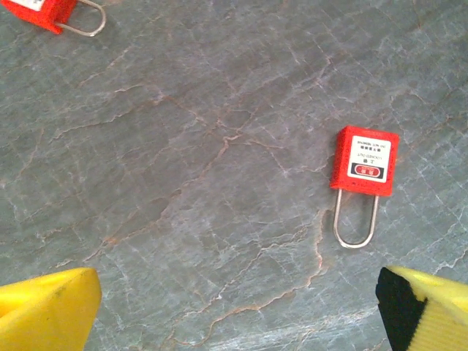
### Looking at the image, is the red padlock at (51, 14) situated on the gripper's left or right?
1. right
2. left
2. left

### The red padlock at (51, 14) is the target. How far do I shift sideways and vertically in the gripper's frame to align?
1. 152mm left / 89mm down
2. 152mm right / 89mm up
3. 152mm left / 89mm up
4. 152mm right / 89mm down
3. 152mm left / 89mm up

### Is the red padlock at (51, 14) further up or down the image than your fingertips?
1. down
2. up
2. up

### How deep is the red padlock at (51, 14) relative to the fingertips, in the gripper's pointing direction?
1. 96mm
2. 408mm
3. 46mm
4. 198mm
4. 198mm

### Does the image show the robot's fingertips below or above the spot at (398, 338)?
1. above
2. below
1. above

